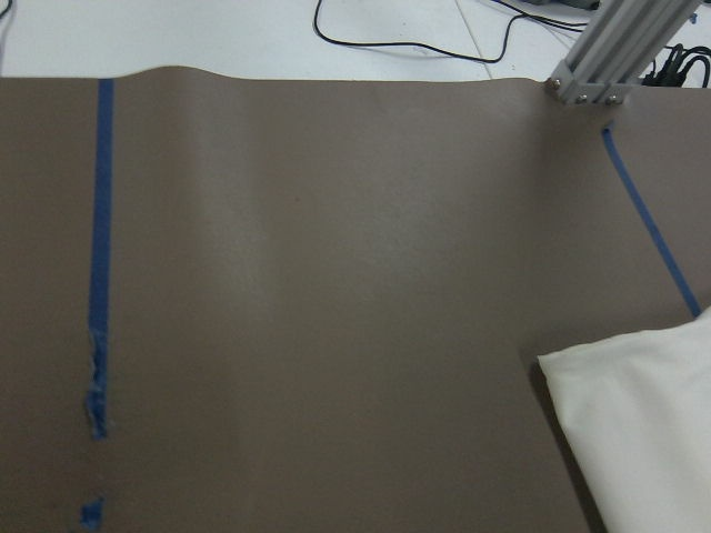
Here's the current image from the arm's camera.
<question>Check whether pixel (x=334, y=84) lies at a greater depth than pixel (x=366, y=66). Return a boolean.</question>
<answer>False</answer>
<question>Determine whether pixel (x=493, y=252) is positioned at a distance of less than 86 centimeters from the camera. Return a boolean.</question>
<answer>True</answer>
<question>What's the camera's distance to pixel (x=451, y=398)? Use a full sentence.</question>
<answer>The estimated depth of pixel (x=451, y=398) from the camera is 30.3 centimeters.</answer>
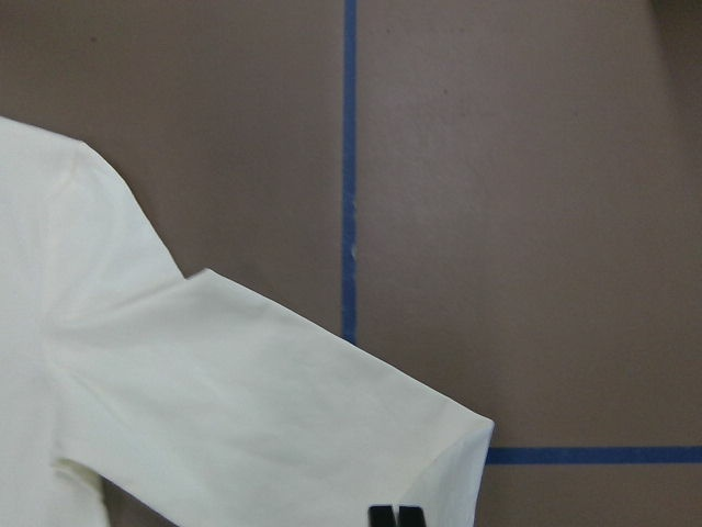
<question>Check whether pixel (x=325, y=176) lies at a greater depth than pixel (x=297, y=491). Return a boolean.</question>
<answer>True</answer>
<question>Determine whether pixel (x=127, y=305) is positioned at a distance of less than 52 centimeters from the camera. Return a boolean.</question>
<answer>True</answer>
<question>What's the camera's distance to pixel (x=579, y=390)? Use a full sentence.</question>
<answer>The estimated depth of pixel (x=579, y=390) from the camera is 32.6 centimeters.</answer>
